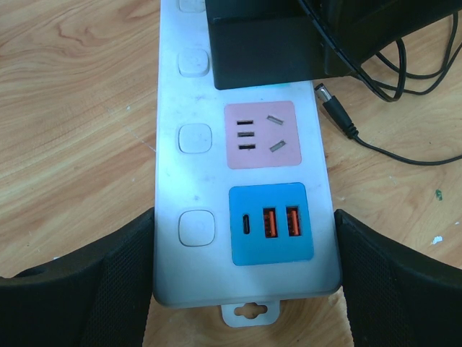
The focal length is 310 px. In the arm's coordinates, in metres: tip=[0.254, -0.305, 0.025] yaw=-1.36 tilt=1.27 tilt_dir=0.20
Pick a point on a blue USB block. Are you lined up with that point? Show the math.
Blue USB block: pixel (255, 200)
Spot straight below the gripper: (251, 215)
Offset right in the picture ≈ 0.000 m
Offset up in the picture ≈ 0.002 m
Picture right, in the arm's axes = (cos(yaw), sin(yaw)) = (cos(-1.36), sin(-1.36)) = (0.209, -0.978)
Picture up, in the arm's axes = (-sin(yaw), cos(yaw)) = (0.978, 0.209)
Move = offset right × picture right + offset up × picture up = 0.000 × (0.209, -0.978) + 0.002 × (0.978, 0.209) = (0.002, 0.000) m
Target = tip + move = (0.254, -0.305) + (0.002, 0.000) = (0.256, -0.305) m
Distance to move = √(0.002² + 0.000²) = 0.002 m
Lined up (within 0.02 m)? 0.002 < 0.02, so yes
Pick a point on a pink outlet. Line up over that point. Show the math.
Pink outlet: pixel (263, 146)
Spot straight below the gripper: (251, 215)
Offset right in the picture ≈ 0.004 m
Offset up in the picture ≈ 0.028 m
Picture right, in the arm's axes = (cos(yaw), sin(yaw)) = (cos(-1.36), sin(-1.36)) = (0.209, -0.978)
Picture up, in the arm's axes = (-sin(yaw), cos(yaw)) = (0.978, 0.209)
Move = offset right × picture right + offset up × picture up = 0.004 × (0.209, -0.978) + 0.028 × (0.978, 0.209) = (0.028, 0.002) m
Target = tip + move = (0.254, -0.305) + (0.028, 0.002) = (0.282, -0.303) m
Distance to move = √(0.028² + 0.002²) = 0.028 m
Lined up to begin with (within 0.02 m)? 0.028 ≥ 0.02, so no
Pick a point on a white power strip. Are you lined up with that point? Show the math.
White power strip: pixel (246, 251)
Spot straight below the gripper: (251, 215)
Offset right in the picture ≈ -0.002 m
Offset up in the picture ≈ -0.019 m
Picture right, in the arm's axes = (cos(yaw), sin(yaw)) = (cos(-1.36), sin(-1.36)) = (0.209, -0.978)
Picture up, in the arm's axes = (-sin(yaw), cos(yaw)) = (0.978, 0.209)
Move = offset right × picture right + offset up × picture up = -0.002 × (0.209, -0.978) + (-0.019) × (0.978, 0.209) = (-0.019, -0.002) m
Target = tip + move = (0.254, -0.305) + (-0.019, -0.002) = (0.235, -0.307) m
Distance to move = √((-0.019)² + (-0.002)²) = 0.019 m
Lined up (within 0.02 m)? 0.019 < 0.02, so yes
